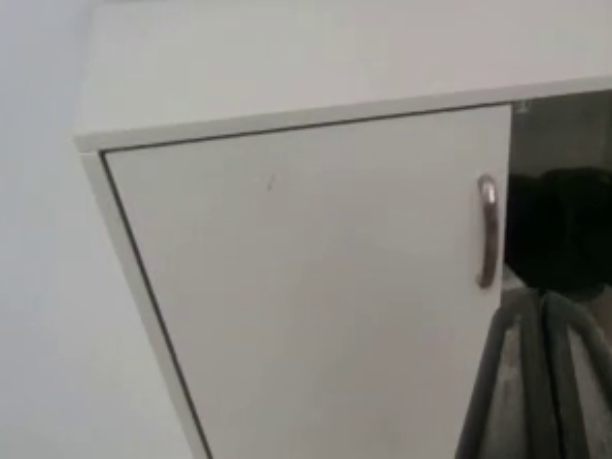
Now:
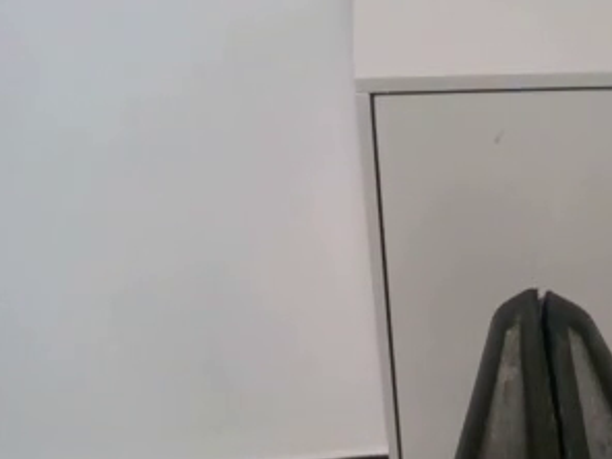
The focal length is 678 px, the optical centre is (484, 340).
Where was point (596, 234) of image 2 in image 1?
[406, 271]
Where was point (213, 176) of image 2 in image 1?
out of view
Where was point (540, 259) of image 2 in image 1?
[349, 306]
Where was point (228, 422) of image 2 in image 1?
out of view
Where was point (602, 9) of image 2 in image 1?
[384, 25]
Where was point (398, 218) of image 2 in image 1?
[168, 286]
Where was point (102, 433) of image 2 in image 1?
out of view
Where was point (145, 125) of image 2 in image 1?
out of view
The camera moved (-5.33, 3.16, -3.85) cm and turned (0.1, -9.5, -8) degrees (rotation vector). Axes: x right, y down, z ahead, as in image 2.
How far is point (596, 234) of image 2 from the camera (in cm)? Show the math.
Match in image 1: (406, 271)
Lens distortion: small
Corrected for the turn = (406, 271) rotated by (-0.1, 9.5, 8) degrees = (529, 270)
Disparity in x = 529 - 596 = -67 px
Pixels from centre = 529 - 484 = 45 px
Depth = (focal length × move right - pixels from centre × move ahead) / disparity = (678 × (-5.33) - 45 × (-3.85)) / (-67) = (-3613.74 - (-173.25)) / (-67) = -3440.49 / (-67) = 51.4 cm
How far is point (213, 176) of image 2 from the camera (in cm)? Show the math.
Match in image 1: out of view, so can't triangulate
Estimated depth ≈ 73.0 cm
